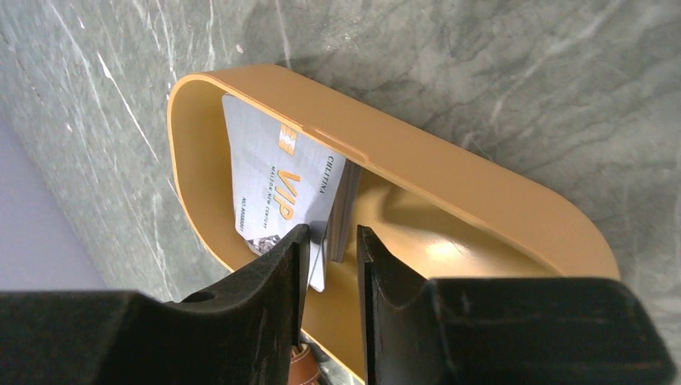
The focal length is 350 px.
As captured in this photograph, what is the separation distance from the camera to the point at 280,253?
11.2 centimetres

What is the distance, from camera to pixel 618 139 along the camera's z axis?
9.8 cm

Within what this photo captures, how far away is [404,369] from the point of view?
0.173 feet

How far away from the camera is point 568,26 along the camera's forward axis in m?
0.095

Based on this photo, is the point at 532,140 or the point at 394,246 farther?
the point at 394,246

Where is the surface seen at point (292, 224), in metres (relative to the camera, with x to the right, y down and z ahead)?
(-0.024, 0.015, 0.157)

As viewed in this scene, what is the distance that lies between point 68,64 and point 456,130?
378 millimetres

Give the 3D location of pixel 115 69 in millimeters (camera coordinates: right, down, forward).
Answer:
(-183, -96, 273)

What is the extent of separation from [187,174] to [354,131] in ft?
0.358

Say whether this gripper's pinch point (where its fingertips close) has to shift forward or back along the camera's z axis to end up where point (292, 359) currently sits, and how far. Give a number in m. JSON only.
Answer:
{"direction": "forward", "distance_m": 0.091}

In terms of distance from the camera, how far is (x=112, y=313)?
0.033 metres

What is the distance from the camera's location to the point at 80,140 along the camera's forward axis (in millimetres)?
399

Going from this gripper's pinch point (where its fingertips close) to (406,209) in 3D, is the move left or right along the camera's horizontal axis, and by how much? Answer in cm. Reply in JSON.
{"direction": "right", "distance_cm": 3.1}

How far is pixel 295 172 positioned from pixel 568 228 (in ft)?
0.310

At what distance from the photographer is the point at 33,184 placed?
63.7 cm

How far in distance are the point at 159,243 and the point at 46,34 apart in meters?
0.228

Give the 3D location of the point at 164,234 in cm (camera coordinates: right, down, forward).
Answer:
(-18.6, 4.5, 35.3)

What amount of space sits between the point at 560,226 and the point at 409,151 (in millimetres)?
46

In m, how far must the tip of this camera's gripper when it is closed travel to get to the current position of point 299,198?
0.021

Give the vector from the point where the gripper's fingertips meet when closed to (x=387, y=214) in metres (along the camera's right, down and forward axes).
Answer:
(0.024, -0.008, 0.007)

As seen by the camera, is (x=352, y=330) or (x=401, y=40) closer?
(x=401, y=40)

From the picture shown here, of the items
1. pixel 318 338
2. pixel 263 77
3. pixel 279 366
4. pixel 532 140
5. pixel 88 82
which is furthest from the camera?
pixel 88 82

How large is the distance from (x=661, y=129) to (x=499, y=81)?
0.044 metres

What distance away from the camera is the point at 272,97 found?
0.122 metres

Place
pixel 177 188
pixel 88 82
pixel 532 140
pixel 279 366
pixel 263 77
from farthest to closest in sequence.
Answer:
pixel 88 82 → pixel 177 188 → pixel 263 77 → pixel 532 140 → pixel 279 366

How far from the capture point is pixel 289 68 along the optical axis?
162mm

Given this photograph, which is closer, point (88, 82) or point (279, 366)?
point (279, 366)
